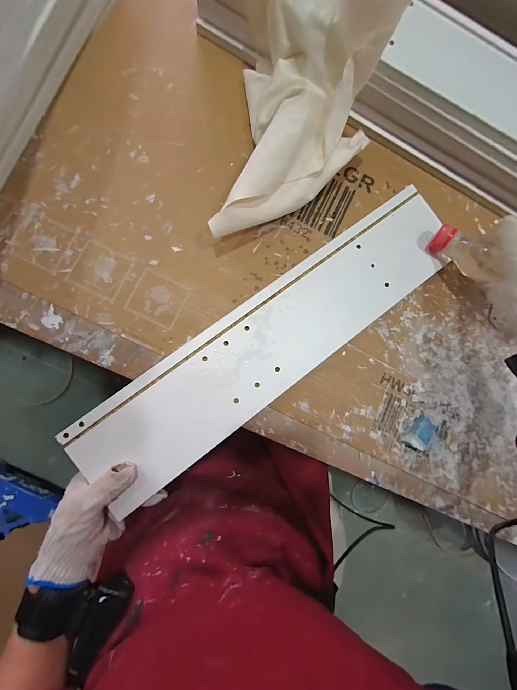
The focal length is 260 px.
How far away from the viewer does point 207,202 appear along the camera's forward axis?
0.348m

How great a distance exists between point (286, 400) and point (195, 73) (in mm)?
458

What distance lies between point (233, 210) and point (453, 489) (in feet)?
1.493

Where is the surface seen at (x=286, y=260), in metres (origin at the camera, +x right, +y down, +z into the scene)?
(0.038, -0.115, 0.353)

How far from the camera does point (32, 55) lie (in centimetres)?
30.0

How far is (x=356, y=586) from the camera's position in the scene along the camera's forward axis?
1.118 m

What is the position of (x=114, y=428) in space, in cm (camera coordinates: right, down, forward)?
(-16.6, 9.6, 30.1)

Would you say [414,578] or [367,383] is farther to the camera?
[414,578]

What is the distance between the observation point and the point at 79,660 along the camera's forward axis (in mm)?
249

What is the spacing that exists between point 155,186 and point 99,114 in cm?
11.8

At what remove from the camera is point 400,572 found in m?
1.132

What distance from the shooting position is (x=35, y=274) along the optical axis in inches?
12.41

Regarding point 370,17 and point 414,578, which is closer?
point 370,17

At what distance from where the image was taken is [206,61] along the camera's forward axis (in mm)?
357

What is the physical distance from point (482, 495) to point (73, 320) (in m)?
0.580

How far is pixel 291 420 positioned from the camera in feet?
1.118

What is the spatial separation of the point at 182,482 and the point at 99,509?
0.447ft

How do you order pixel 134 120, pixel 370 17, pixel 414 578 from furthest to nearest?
pixel 414 578, pixel 134 120, pixel 370 17

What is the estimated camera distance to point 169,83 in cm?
35.2

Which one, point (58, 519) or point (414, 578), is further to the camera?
point (414, 578)

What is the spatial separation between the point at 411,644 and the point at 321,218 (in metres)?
1.585

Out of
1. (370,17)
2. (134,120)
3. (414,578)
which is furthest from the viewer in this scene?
(414,578)

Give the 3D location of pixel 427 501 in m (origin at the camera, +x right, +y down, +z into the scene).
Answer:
(0.227, 0.212, 0.352)
